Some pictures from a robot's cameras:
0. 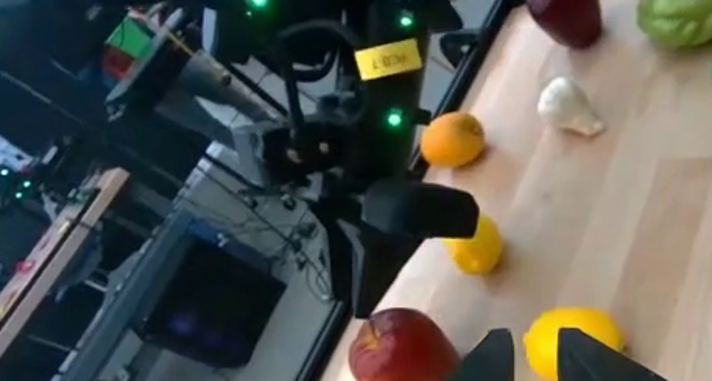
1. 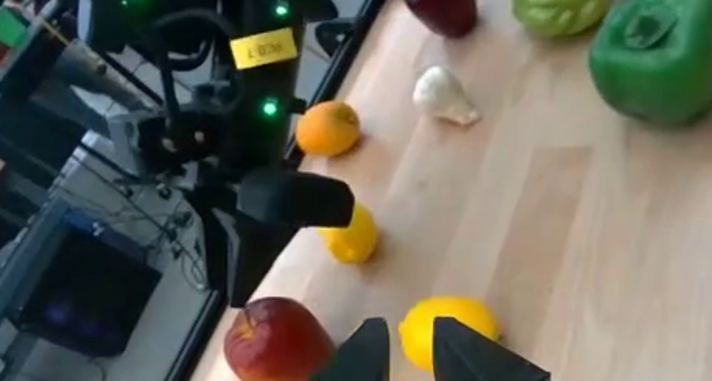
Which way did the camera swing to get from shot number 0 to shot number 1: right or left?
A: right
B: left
A
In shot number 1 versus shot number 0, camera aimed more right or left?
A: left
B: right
B
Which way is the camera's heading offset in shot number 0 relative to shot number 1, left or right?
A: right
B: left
B
